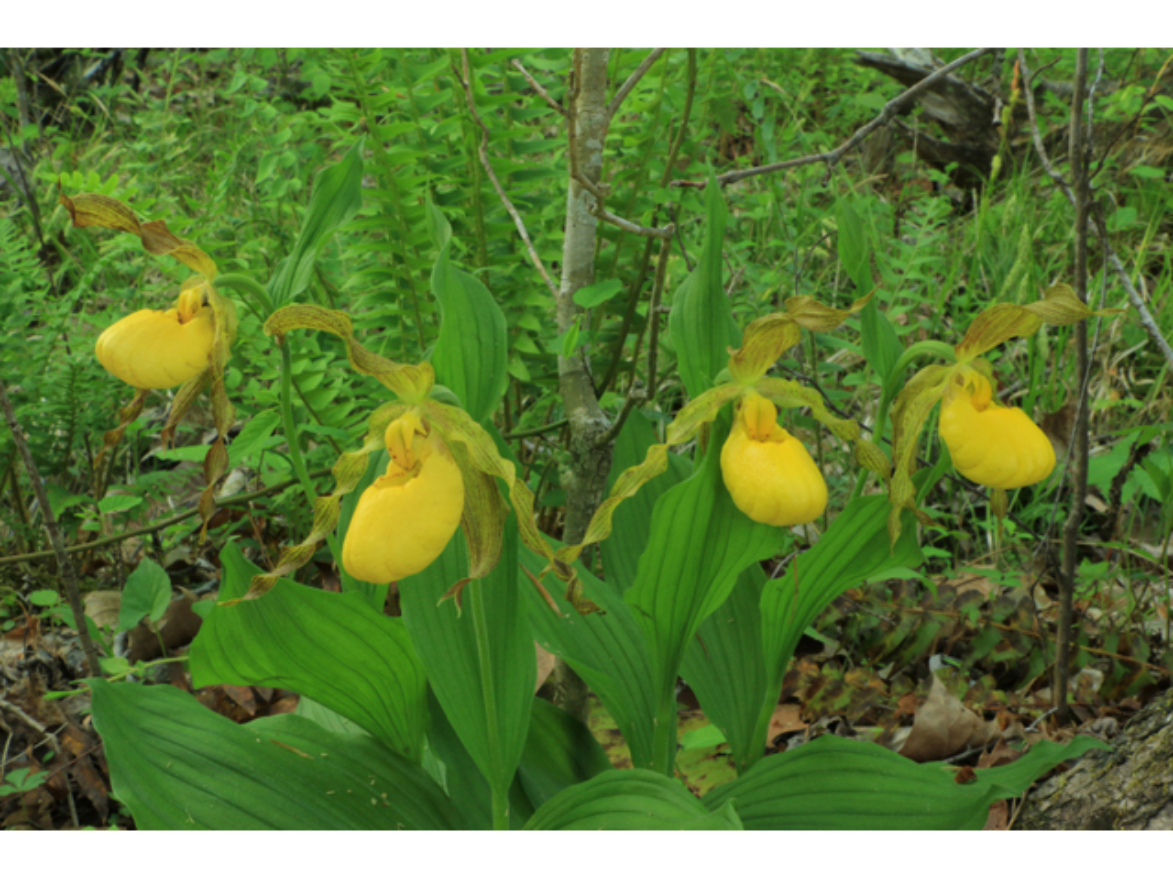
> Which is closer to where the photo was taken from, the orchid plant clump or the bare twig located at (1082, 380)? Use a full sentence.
The orchid plant clump and the bare twig located at (1082, 380) differ in depth, and the closer of them is the orchid plant clump.
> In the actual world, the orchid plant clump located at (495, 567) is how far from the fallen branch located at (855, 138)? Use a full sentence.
The straight-line distance between the orchid plant clump located at (495, 567) and the fallen branch located at (855, 138) is 24.7 cm.
